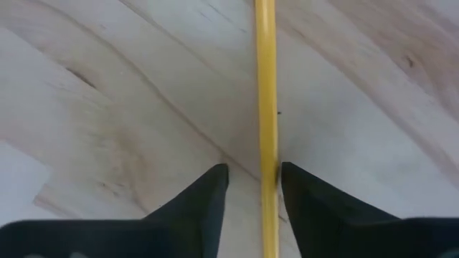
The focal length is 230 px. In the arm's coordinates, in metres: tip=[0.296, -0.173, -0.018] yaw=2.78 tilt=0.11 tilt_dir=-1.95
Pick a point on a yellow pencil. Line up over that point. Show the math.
Yellow pencil: pixel (265, 107)
Going straight down, the gripper lands at: (252, 170)
Gap right in the image ≈ 0.004 m
Gap up in the image ≈ 0.029 m
Image right, in the arm's axes = (cos(yaw), sin(yaw)) = (cos(2.78), sin(2.78)) = (-0.935, 0.354)
Image up, in the arm's axes = (-sin(yaw), cos(yaw)) = (-0.354, -0.935)
Move = gap right × image right + gap up × image up = 0.004 × (-0.935, 0.354) + 0.029 × (-0.354, -0.935) = (-0.014, -0.026) m
New position = tip + move = (0.296, -0.173) + (-0.014, -0.026) = (0.282, -0.199) m
Distance to move = √((-0.014)² + (-0.026)²) = 0.030 m
Lined up before moving (within 0.02 m)? 0.030 ≥ 0.02, so no
